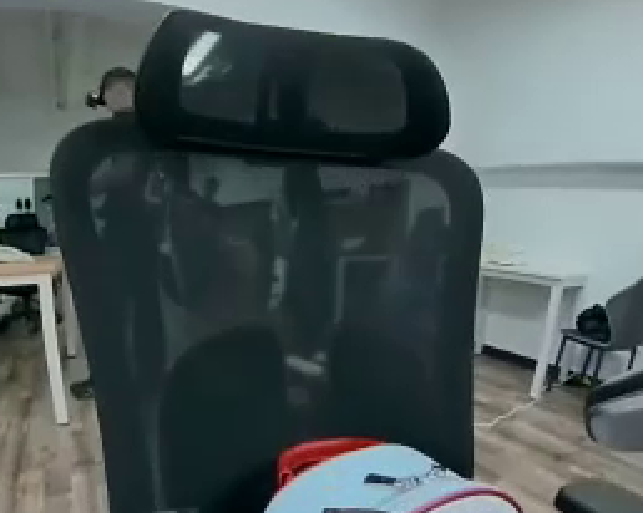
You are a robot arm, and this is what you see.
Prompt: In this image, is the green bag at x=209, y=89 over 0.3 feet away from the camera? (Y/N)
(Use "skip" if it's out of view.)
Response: skip

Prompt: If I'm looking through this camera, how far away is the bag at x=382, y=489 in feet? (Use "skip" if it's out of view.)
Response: About 0.7 feet

